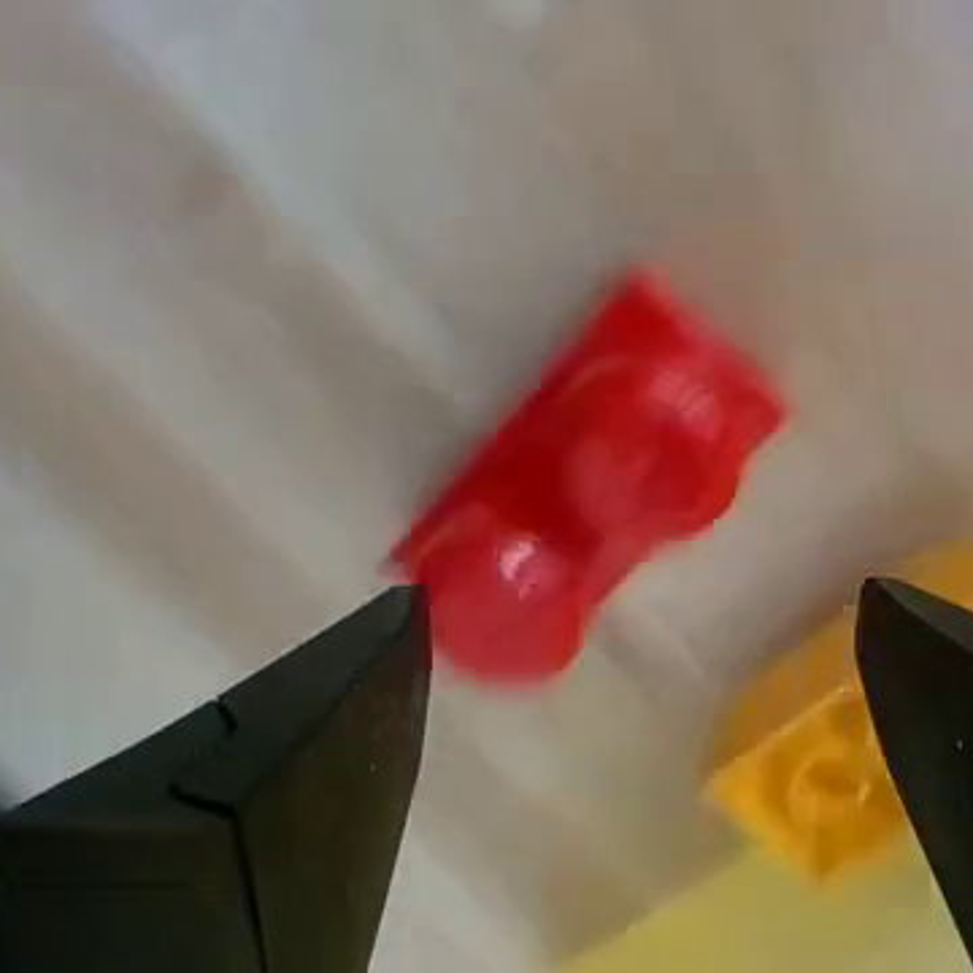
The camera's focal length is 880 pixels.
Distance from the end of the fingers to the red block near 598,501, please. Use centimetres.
That's about 2.8 centimetres.
